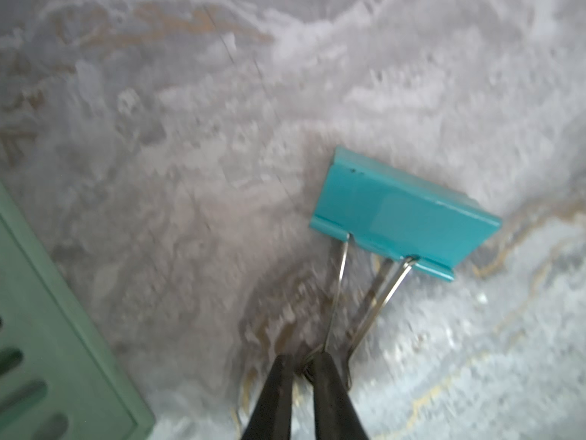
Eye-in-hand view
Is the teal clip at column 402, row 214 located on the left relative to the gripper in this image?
No.
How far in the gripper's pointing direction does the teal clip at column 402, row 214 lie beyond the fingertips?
Roughly 0.4 inches.
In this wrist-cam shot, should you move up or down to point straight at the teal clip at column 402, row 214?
Up.
